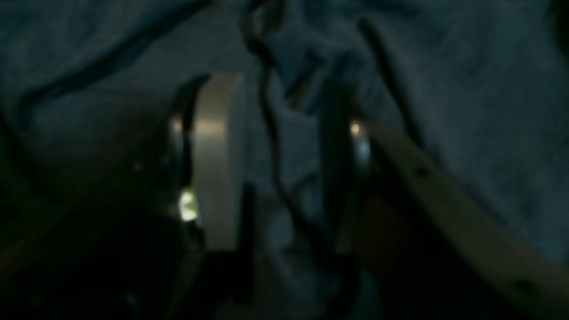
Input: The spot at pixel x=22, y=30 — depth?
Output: 6.4 inches
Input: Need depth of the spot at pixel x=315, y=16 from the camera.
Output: 7.0 inches
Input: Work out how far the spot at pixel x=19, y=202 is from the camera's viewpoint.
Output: 5.6 inches
